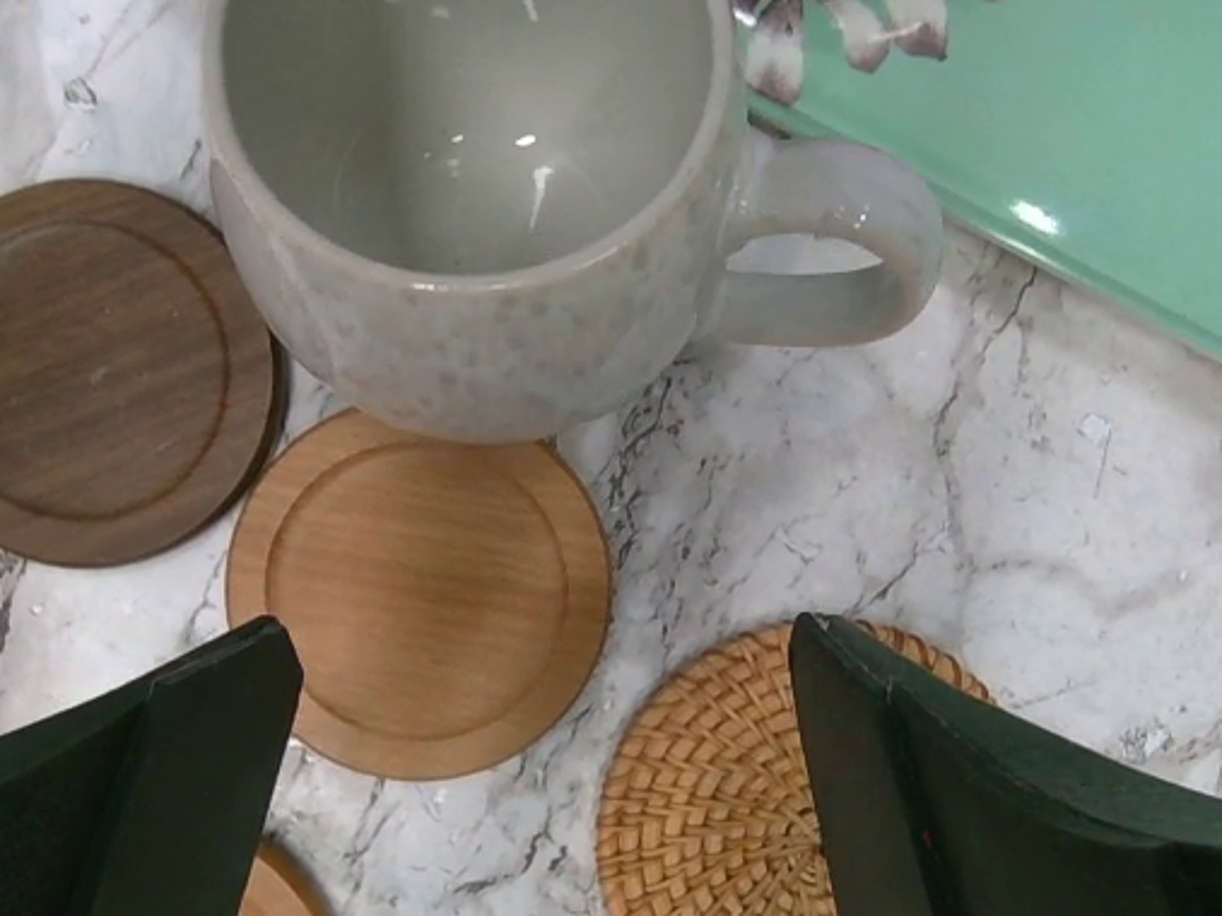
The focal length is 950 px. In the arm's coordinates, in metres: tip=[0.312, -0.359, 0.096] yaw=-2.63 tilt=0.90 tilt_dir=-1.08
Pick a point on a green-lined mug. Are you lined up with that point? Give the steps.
Green-lined mug: pixel (495, 179)
Spot straight below the gripper: (545, 604)
Offset right in the picture: about -0.009 m
Offset up in the picture: about 0.088 m
Picture right, in the arm's axes = (cos(yaw), sin(yaw)) = (cos(-2.63), sin(-2.63)) = (-0.872, -0.490)
Picture up, in the arm's axes = (-sin(yaw), cos(yaw)) = (0.490, -0.872)
Move = offset right * picture right + offset up * picture up = -0.009 * (-0.872, -0.490) + 0.088 * (0.490, -0.872) = (0.051, -0.072) m
New position = tip + move = (0.312, -0.359) + (0.051, -0.072) = (0.363, -0.431) m
Distance to move = sqrt(0.051^2 + (-0.072)^2) = 0.088 m
Lined up (within 0.02 m)? 0.088 >= 0.02, so no
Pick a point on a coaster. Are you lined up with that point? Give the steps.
Coaster: pixel (430, 572)
Spot straight below the gripper: (545, 604)
Offset right in the picture: about -0.027 m
Offset up in the picture: about 0.007 m
Picture right, in the arm's axes = (cos(yaw), sin(yaw)) = (cos(-2.63), sin(-2.63)) = (-0.872, -0.490)
Picture up, in the arm's axes = (-sin(yaw), cos(yaw)) = (0.490, -0.872)
Move = offset right * picture right + offset up * picture up = -0.027 * (-0.872, -0.490) + 0.007 * (0.490, -0.872) = (0.027, 0.007) m
New position = tip + move = (0.312, -0.359) + (0.027, 0.007) = (0.339, -0.352) m
Distance to move = sqrt(0.027^2 + 0.007^2) = 0.028 m
Lined up (within 0.02 m)? 0.028 >= 0.02, so no
